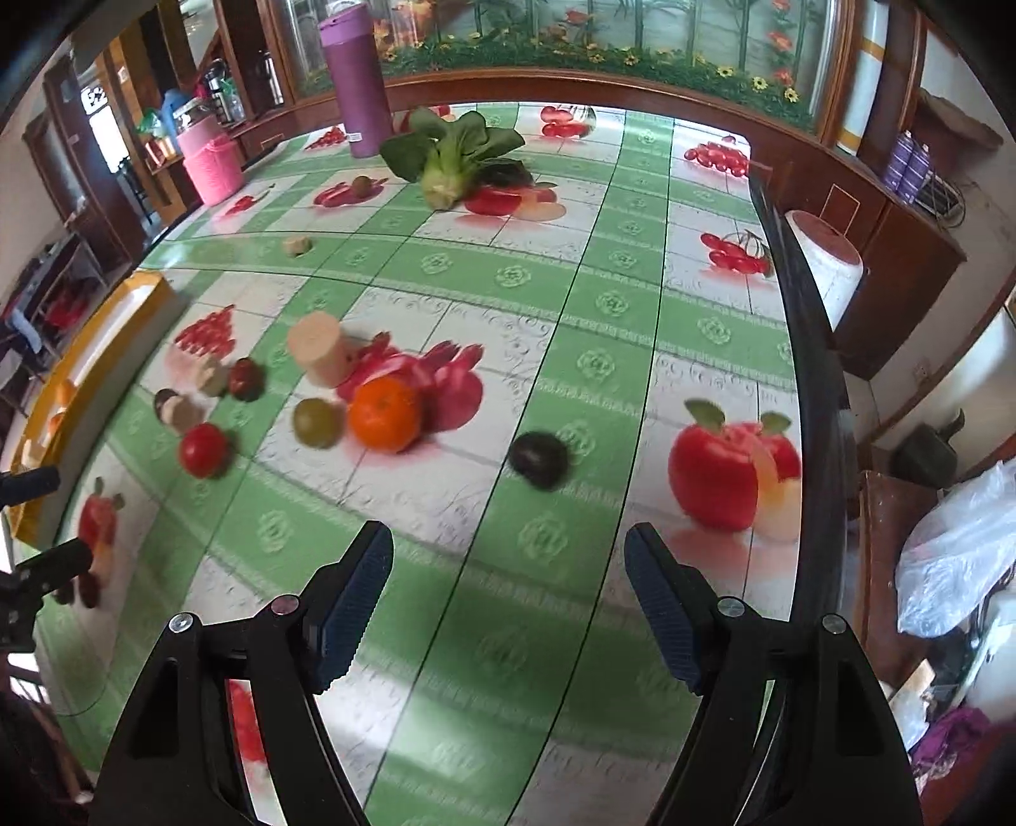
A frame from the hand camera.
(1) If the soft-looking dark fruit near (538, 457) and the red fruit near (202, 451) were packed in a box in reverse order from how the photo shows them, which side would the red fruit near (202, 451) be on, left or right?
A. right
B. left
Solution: A.
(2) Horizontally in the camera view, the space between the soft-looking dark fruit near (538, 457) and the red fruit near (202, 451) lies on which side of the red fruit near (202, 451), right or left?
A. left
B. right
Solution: B.
